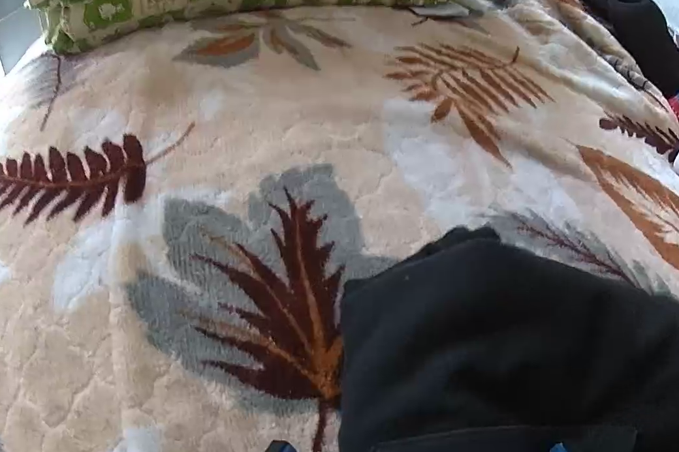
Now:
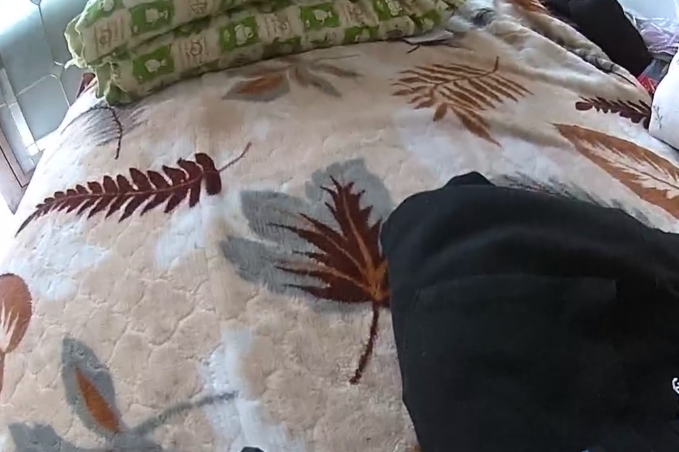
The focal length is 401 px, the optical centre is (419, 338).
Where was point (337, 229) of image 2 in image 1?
[282, 275]
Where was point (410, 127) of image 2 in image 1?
[400, 126]
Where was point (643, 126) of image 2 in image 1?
[668, 160]
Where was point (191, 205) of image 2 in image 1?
[104, 213]
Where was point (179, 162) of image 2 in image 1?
[104, 145]
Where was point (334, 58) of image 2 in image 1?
[322, 19]
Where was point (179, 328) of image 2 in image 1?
[74, 406]
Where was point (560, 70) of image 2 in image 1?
[587, 76]
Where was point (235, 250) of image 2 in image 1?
[145, 296]
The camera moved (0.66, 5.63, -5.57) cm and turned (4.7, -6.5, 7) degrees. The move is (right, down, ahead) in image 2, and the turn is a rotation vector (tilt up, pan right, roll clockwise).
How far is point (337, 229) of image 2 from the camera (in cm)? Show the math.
Match in image 1: (282, 275)
Lens distortion: small
Without the rotation = (282, 275) rotated by (-4.7, 6.5, -7) degrees = (328, 323)
Parallax in y = 323 - 229 = 94 px
Pixels from centre = 323 - 338 = -15 px
Depth = (focal length · move down - pixels from centre · move ahead) / parallax = (401 · 5.63 - (-15) · (-5.57)) / 94 = (2257.63 - 83.55) / 94 = 2174.08 / 94 = 23.1 cm
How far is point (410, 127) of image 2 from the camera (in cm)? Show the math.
Match in image 1: (400, 126)
Lens distortion: too large to triangulate
Estimated depth ≈ 28.1 cm
